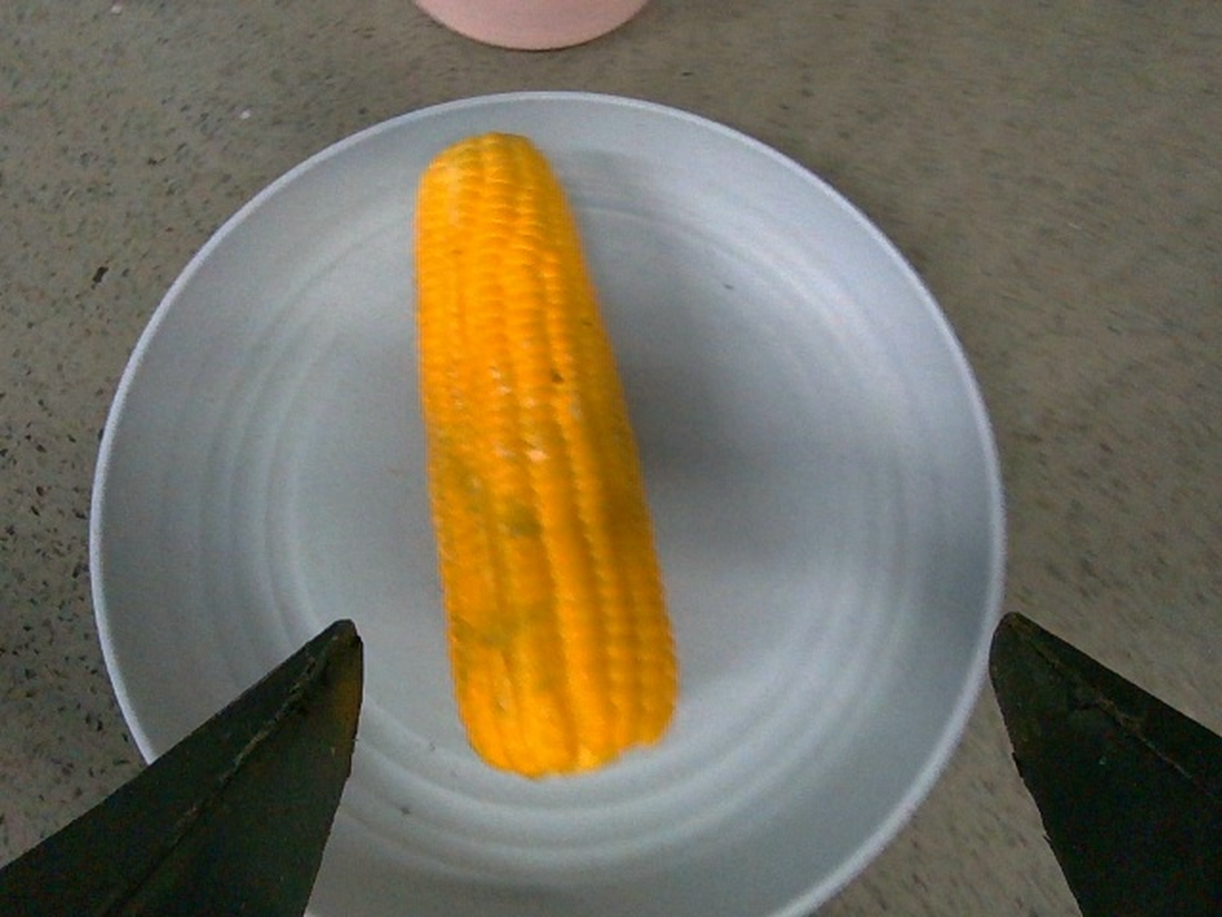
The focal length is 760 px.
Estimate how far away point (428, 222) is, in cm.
18.4
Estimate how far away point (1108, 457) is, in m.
0.225
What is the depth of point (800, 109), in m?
0.247
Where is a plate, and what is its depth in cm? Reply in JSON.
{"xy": [821, 480], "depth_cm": 20.9}
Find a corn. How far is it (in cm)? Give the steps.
Pixel: (537, 440)
Opposite edges: (482, 137), (580, 771)
Apparent span = √((580 − 482)² + (771 − 137)²) = 642 px
Physical span ≈ 14.8 cm
Distance from the camera = focal length × physical span / apparent span = 760 × 14.8 / 642 = 17.5 cm
